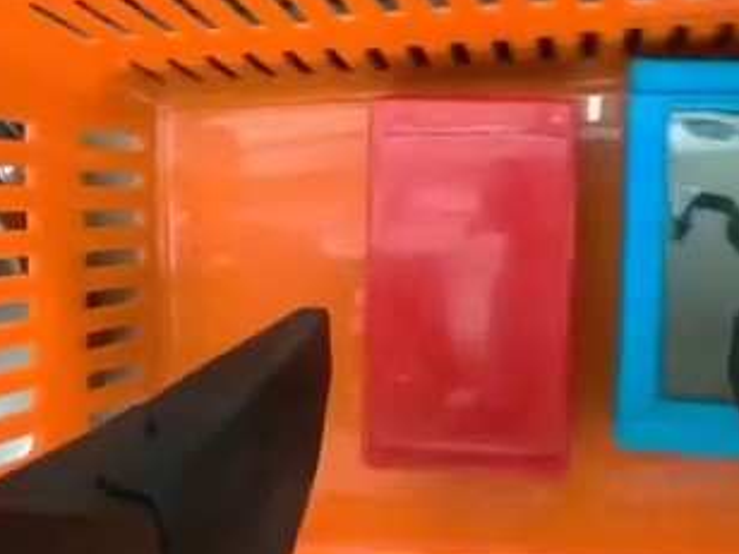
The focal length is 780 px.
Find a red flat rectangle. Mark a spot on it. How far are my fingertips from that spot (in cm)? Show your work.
Where the fingertips would meet: pixel (529, 335), depth ≈ 11.0 cm
Red flat rectangle: pixel (473, 274), depth ≈ 11.8 cm
Forward = object depth − fingertip depth = 11.8 − 11.0 = 0.8 cm
Right of the fingertips ≈ -0.8 cm
Down from the fingertips ≈ -0.8 cm
Total distance = √(forward² + right² + down²) = √(0.8² + (-0.8)² + (-0.8)²) = 1.4 cm
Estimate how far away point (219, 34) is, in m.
0.12
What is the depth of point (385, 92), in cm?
14.5
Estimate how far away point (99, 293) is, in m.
0.14
